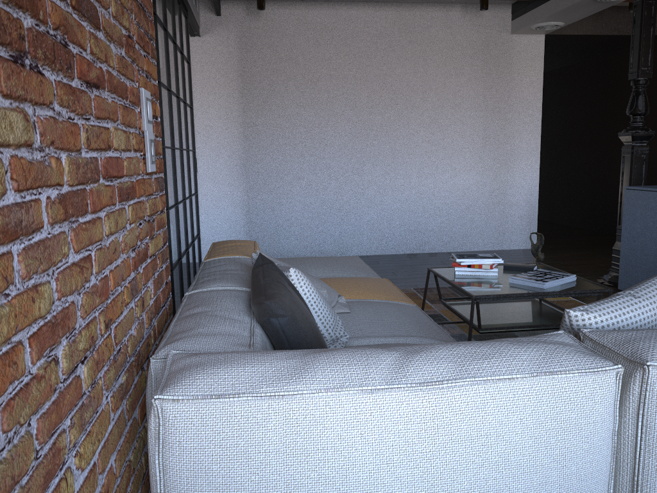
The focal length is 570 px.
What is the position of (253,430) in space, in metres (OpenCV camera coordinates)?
(-0.15, 0.36, 1.15)

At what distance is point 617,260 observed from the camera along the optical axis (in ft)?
15.9

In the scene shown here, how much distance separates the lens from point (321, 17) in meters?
6.02

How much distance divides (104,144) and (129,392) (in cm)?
63

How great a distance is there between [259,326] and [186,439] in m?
0.60

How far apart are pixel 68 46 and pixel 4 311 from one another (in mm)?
580

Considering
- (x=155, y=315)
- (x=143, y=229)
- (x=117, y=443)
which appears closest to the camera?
(x=117, y=443)

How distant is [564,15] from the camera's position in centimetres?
546

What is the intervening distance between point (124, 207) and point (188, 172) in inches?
127

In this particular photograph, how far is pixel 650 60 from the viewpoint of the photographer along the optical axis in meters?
4.53

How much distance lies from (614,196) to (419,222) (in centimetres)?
305

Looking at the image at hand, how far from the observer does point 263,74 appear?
6.03m

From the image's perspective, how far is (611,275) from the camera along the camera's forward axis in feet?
16.0

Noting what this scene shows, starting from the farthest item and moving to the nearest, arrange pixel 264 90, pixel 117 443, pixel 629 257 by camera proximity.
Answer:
1. pixel 264 90
2. pixel 629 257
3. pixel 117 443

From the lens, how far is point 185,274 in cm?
417

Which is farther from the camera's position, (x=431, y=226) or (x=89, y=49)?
(x=431, y=226)

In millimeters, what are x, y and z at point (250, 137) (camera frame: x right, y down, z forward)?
(-838, -1209, 6119)

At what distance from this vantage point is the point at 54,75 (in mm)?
1009

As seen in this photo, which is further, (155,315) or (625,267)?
(625,267)

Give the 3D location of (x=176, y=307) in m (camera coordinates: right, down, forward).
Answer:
(-0.99, 0.37, 3.70)

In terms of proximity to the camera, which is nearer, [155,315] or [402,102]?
[155,315]

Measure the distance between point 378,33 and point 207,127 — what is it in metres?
2.09

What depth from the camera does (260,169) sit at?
6187 mm
